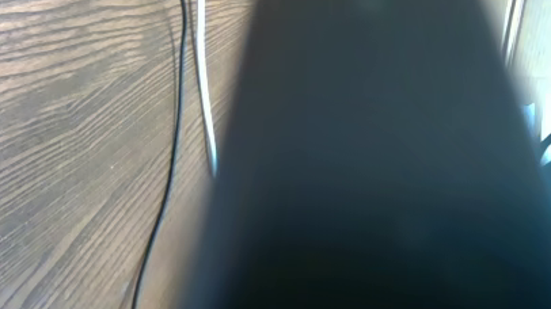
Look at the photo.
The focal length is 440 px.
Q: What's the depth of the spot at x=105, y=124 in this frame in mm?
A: 376mm.
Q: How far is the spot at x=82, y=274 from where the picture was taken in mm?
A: 361mm.
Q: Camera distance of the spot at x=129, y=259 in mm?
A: 425mm.
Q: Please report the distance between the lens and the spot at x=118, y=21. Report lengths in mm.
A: 384mm.
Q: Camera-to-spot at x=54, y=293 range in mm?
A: 333mm.
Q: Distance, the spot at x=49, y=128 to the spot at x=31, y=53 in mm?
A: 51mm.
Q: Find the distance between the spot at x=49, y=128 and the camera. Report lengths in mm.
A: 318mm.
